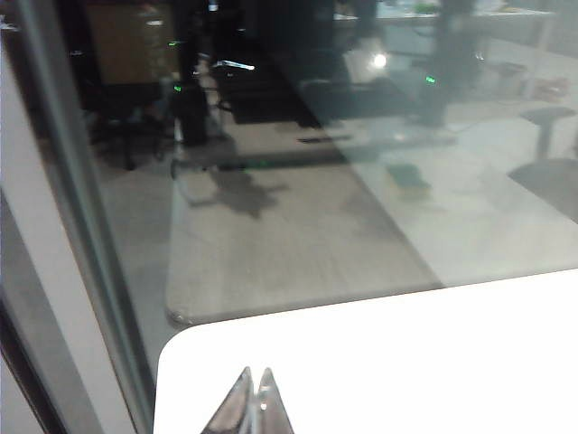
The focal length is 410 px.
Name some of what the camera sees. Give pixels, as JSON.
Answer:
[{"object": "glass", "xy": [298, 199]}]

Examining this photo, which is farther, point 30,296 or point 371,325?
point 371,325

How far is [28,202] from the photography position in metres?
0.339

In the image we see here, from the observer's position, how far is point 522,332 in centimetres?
53.2

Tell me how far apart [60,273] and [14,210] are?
0.071 metres

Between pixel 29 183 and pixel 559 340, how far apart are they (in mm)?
608

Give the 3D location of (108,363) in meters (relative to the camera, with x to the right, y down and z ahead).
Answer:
(-0.202, 0.157, 0.442)

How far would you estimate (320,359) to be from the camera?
49.0 centimetres

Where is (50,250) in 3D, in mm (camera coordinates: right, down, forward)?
(-218, 28, 365)

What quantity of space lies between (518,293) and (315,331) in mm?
305

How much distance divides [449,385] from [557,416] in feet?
0.362

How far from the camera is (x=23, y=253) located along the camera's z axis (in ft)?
1.184

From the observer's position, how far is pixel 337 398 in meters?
0.446

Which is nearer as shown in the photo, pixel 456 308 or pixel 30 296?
pixel 30 296

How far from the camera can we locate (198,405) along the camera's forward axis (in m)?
0.438

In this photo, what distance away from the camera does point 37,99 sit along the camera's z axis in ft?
1.050

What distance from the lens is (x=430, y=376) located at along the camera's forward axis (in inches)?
18.57
